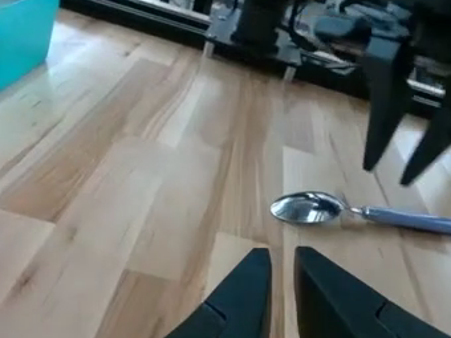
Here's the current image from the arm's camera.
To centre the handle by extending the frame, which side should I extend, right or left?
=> Right.
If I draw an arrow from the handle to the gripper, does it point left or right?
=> Left.
